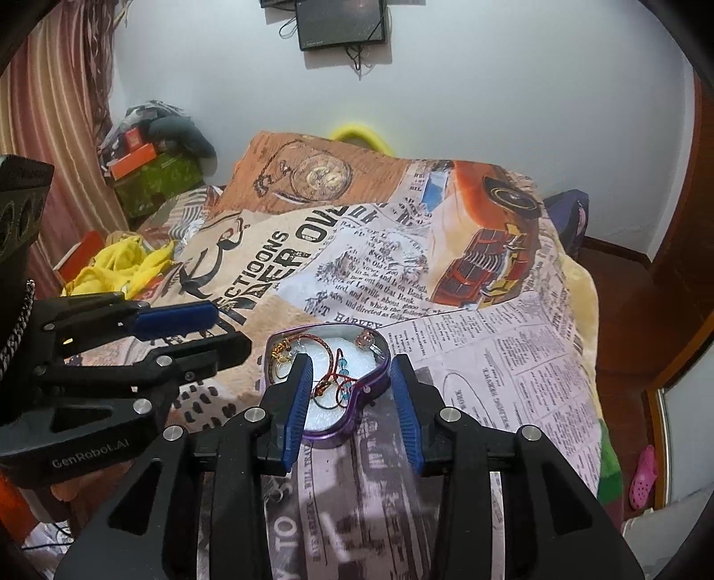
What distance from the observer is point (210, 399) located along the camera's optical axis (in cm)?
20.0

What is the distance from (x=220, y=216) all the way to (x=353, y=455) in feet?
1.778

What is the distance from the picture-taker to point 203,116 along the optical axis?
1.219 meters

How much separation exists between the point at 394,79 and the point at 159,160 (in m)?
1.295

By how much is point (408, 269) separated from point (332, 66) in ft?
4.056

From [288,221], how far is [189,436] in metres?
0.335

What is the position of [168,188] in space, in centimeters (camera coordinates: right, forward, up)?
(-103.7, 125.4, 61.2)

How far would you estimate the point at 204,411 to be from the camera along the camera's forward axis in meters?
0.190

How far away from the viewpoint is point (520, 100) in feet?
2.722

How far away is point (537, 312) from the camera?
25.6cm

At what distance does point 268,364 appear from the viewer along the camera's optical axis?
8.20 inches

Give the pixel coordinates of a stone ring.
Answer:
(364, 340)

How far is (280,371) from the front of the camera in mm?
206

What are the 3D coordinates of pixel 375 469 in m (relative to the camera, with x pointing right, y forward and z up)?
(0.019, 0.160, -0.118)

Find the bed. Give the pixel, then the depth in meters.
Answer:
(513, 357), 0.210 meters

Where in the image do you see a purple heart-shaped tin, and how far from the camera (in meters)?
[339,435], 0.173 meters

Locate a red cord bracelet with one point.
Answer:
(333, 384)

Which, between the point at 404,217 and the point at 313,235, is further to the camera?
the point at 404,217

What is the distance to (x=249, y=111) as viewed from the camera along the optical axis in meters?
1.183

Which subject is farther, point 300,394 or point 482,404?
point 482,404
